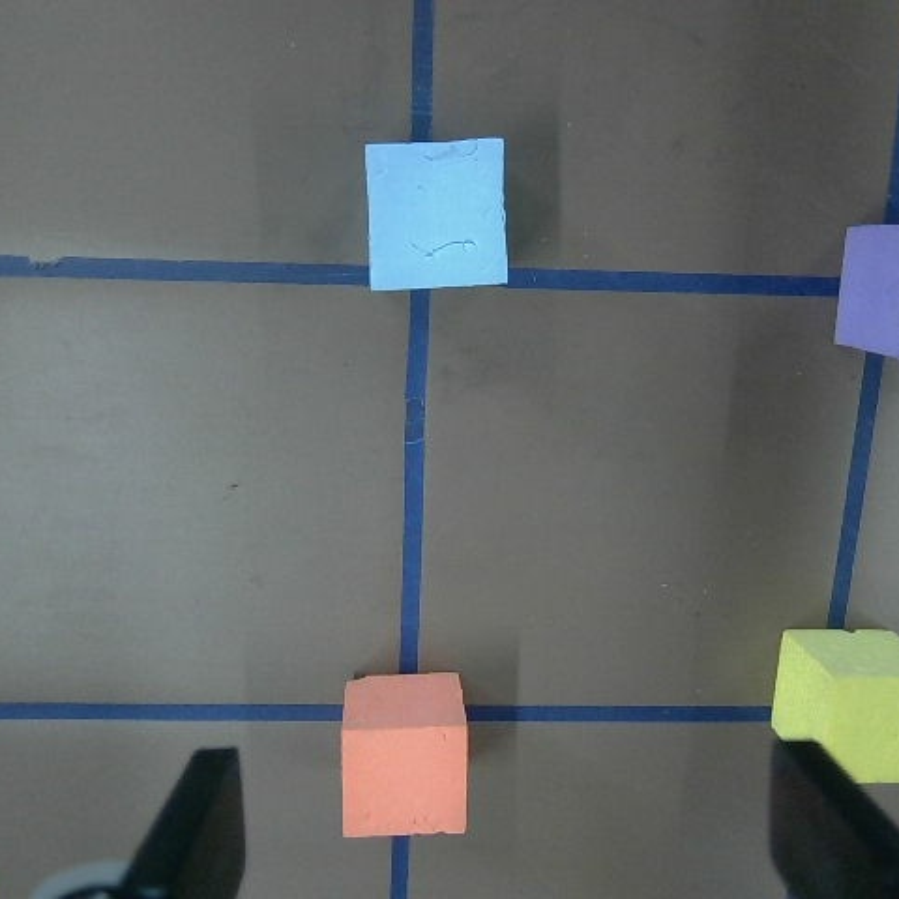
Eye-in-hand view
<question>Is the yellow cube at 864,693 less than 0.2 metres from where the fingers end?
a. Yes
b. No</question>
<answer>b. No</answer>
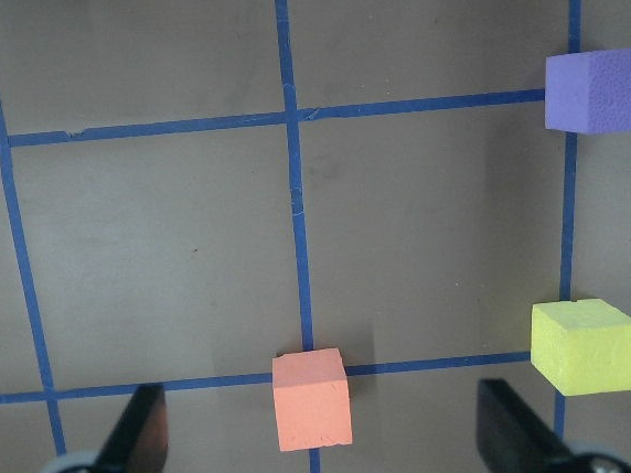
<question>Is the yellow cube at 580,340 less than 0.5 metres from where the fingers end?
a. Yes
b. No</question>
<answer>a. Yes</answer>
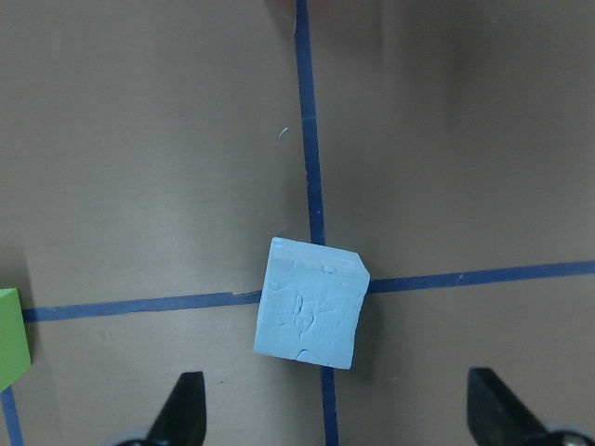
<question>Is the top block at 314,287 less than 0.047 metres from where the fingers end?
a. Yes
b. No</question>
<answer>b. No</answer>
